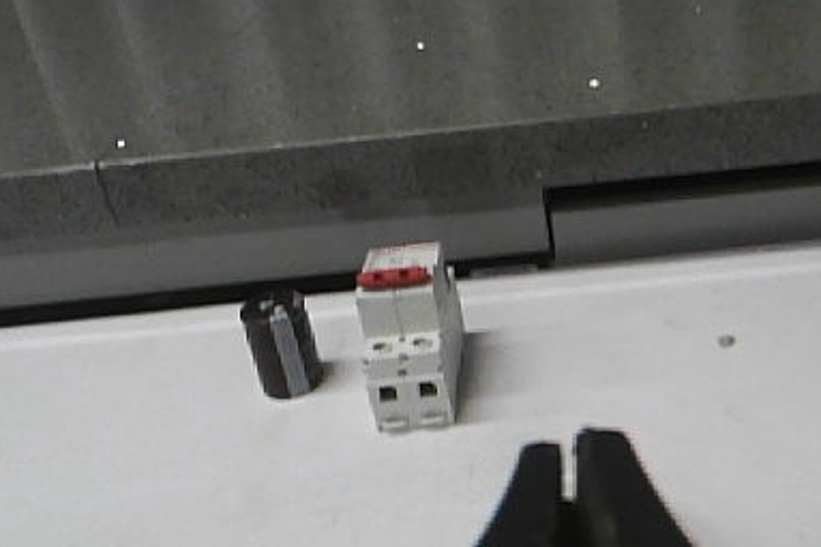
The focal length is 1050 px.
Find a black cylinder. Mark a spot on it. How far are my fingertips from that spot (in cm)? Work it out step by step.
Where the fingertips would meet: at (592, 520), depth ≈ 11.7 cm
Black cylinder: at (275, 318), depth ≈ 48.9 cm
Ahead = object depth − fingertip depth = 48.9 − 11.7 = 37.2 cm
Right of the fingertips ≈ -13.7 cm
Down from the fingertips ≈ 0.9 cm
Total distance = √(ahead² + right² + down²) = √(37.2² + (-13.7)² + 0.9²) = 39.7 cm
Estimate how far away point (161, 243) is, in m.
0.586
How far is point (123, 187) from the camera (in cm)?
55.1
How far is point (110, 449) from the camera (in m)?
0.490
